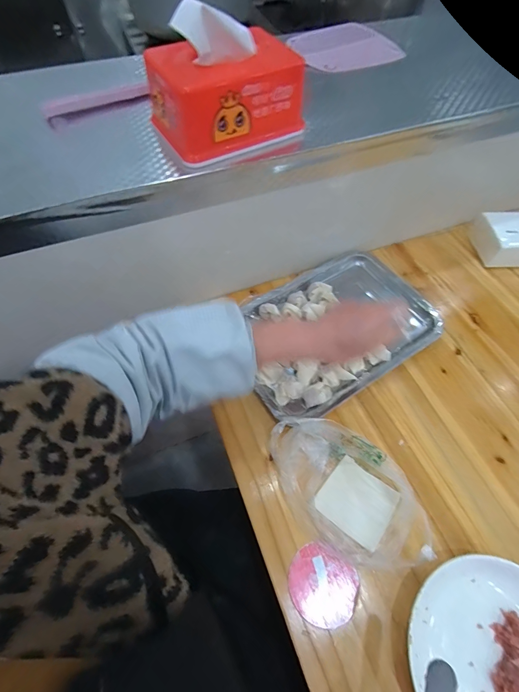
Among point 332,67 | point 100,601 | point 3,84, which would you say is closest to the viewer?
point 100,601

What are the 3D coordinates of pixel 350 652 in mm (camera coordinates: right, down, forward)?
(90, 303, 327)

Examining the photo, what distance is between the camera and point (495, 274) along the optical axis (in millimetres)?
587

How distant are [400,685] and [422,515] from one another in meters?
0.150

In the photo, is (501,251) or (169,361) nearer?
(169,361)

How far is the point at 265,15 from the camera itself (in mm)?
961

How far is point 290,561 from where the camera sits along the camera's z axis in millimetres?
363

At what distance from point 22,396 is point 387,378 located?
0.416 metres

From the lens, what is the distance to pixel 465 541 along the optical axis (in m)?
0.377

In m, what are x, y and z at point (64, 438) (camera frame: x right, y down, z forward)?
(-0.130, 0.062, 0.222)

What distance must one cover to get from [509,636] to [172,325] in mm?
450

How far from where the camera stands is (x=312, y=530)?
0.374 meters

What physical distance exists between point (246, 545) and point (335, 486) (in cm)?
16.0

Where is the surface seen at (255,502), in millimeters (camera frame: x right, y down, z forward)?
(-4, 187, 395)

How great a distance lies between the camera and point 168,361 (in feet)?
1.046

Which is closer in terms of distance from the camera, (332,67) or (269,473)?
(269,473)

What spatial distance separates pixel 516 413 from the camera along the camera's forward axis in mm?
456

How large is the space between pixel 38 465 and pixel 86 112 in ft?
1.417

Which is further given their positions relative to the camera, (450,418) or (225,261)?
(225,261)

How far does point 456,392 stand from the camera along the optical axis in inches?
18.49

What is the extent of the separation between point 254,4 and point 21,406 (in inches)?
48.40

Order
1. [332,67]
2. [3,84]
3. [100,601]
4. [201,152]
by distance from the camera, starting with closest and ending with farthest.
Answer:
[100,601] → [201,152] → [3,84] → [332,67]

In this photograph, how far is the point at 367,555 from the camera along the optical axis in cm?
36.3
